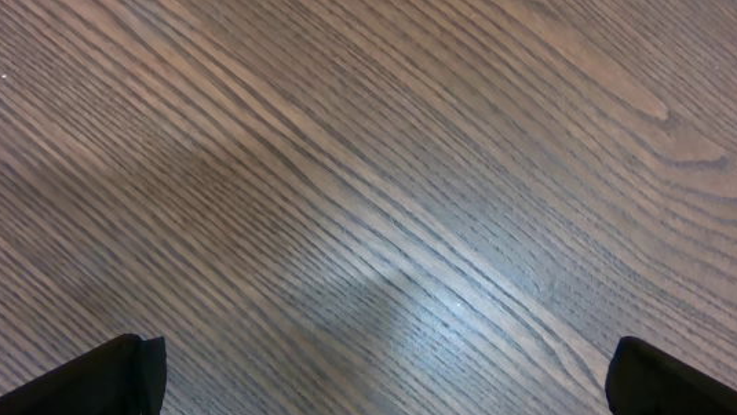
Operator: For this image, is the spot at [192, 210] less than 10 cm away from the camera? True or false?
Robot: false
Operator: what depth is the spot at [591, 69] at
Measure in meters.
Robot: Estimated at 0.219 m.
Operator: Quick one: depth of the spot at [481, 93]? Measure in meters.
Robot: I'd estimate 0.207 m.
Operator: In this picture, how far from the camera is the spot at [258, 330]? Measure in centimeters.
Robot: Its depth is about 17.5 cm.
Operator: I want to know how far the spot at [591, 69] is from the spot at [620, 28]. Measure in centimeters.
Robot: Looks like 3.1 cm.
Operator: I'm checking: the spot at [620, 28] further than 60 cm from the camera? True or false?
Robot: false
